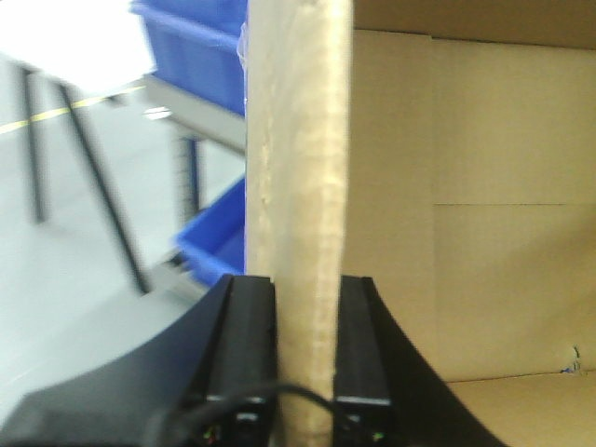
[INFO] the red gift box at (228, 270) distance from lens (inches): no red gift box in view
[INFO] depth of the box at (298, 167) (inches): 3
